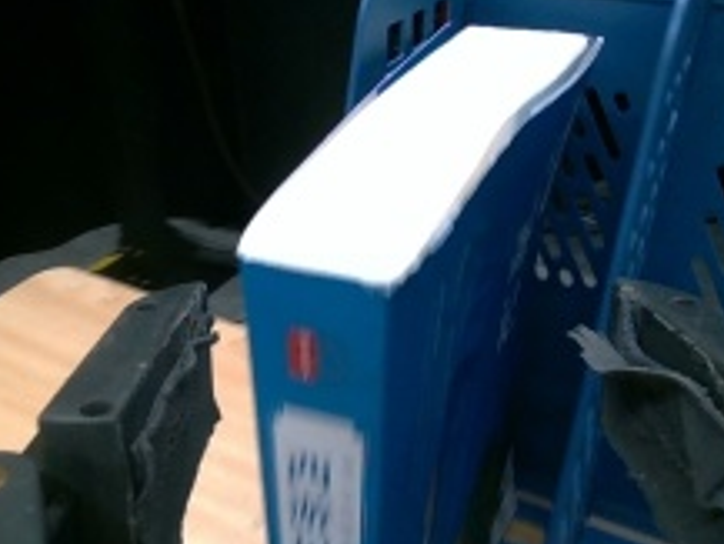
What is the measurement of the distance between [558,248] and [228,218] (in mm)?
1506

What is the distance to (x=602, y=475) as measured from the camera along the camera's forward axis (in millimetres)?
363

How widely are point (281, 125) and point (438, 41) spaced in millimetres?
1358

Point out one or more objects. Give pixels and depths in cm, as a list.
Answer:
- blue book (402, 295): 13.2 cm

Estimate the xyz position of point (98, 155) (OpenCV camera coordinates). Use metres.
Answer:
(-0.575, -0.254, 1.573)

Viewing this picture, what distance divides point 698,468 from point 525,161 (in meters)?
0.14

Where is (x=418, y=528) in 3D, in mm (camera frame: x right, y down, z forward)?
(16, 72, 202)

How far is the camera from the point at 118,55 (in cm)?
141.1

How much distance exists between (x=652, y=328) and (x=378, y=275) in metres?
0.05

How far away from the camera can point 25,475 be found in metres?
0.07

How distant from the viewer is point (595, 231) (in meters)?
0.29

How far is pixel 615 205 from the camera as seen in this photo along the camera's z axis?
286 millimetres

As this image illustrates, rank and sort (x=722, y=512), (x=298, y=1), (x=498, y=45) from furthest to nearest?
(x=298, y=1)
(x=498, y=45)
(x=722, y=512)

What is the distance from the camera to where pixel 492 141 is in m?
0.18

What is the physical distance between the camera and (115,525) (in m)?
0.07

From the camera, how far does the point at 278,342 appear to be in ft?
0.46

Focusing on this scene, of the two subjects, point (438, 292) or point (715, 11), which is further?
point (715, 11)

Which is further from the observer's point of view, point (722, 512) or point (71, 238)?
point (71, 238)
